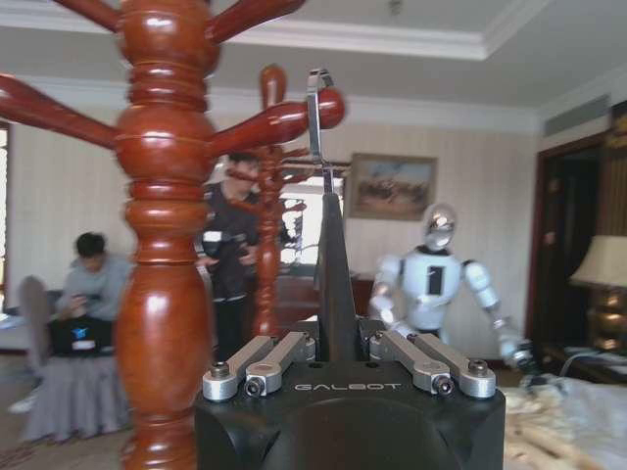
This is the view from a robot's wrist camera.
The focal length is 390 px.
| distance camera to point <33, 301> | 2.25 metres |
| camera range to point <22, 298> | 2.17 metres |
| distant one of point <231, 254>, point <370, 51> | point <370, 51> |
